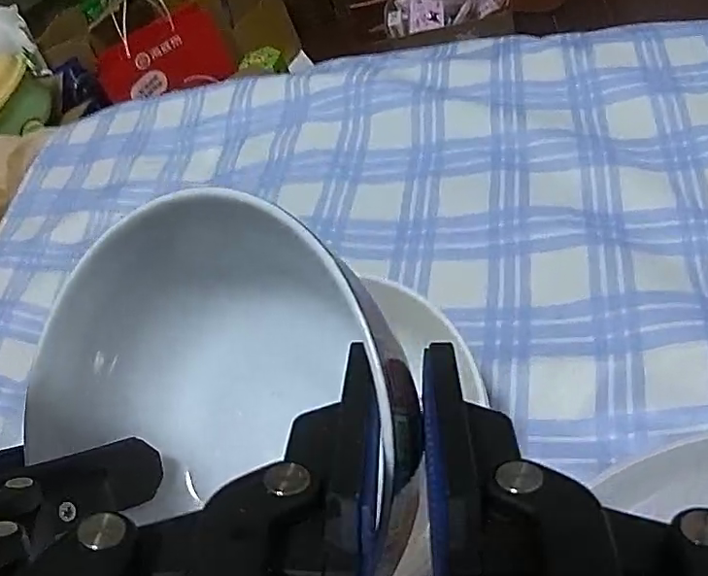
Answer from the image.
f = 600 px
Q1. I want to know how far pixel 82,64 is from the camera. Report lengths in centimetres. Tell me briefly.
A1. Pixel 82,64 is at a depth of 101 cm.

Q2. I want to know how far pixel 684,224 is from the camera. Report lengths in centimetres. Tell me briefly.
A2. Pixel 684,224 is at a depth of 27 cm.

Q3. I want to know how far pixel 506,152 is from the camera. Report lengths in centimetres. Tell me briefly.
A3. Pixel 506,152 is at a depth of 33 cm.

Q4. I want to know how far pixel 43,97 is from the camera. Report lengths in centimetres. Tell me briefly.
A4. Pixel 43,97 is at a depth of 87 cm.

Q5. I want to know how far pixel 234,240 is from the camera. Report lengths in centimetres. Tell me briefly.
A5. Pixel 234,240 is at a depth of 15 cm.

